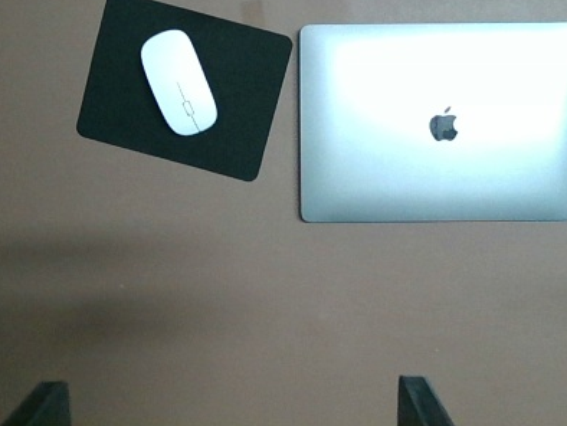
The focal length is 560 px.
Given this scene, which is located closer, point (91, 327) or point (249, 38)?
point (249, 38)

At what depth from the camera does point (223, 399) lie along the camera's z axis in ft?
2.142

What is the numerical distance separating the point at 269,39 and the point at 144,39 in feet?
0.446

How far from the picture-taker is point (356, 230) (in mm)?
622

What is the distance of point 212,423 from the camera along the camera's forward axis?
65.8 centimetres

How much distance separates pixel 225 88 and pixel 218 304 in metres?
0.241

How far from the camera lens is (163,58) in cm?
57.5

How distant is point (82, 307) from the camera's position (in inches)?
25.13

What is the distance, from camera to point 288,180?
0.614 metres

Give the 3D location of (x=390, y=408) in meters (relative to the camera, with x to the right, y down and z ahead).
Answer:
(0.122, 0.222, 0.652)

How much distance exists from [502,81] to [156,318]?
46.2cm

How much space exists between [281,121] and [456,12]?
0.722 ft

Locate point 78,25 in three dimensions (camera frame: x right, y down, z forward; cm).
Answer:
(-22.4, -20.4, 59.0)

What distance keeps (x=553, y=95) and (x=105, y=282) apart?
532 mm

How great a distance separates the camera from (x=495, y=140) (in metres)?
0.598

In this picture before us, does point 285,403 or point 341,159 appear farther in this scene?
point 285,403

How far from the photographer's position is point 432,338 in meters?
0.639

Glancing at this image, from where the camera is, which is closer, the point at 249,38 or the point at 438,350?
the point at 249,38

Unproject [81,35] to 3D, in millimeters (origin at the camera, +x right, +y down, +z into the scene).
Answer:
(-221, -194, 591)

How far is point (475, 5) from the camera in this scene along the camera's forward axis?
58.3 cm

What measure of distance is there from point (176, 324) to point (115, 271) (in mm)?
91
